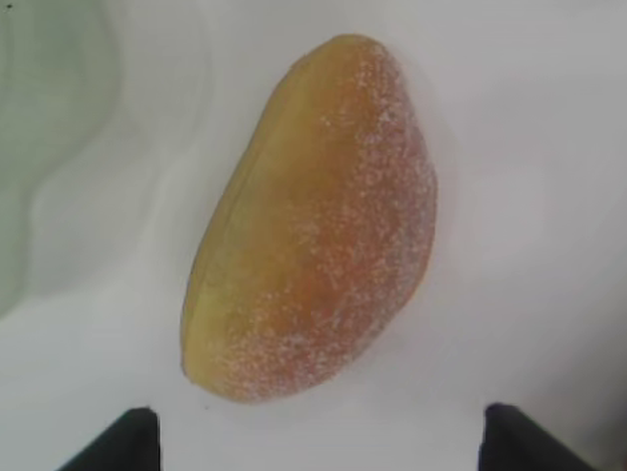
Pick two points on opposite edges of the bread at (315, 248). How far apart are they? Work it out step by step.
Real span: about 10.7 cm
Endpoints: (242, 401), (401, 73)
Span in the image = sqrt((401 - 242)^2 + (401 - 73)^2) = 365 px
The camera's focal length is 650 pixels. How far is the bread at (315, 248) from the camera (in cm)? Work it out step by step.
Distance = focal length * real span / span in the image = 650 * 10.7 / 365 = 19.1 cm
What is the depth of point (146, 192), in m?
0.243
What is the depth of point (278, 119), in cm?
18.8
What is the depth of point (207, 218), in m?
0.241
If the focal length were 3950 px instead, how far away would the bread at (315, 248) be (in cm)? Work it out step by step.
Distance = focal length * real span / span in the image = 3950 * 10.7 / 365 = 115.8 cm
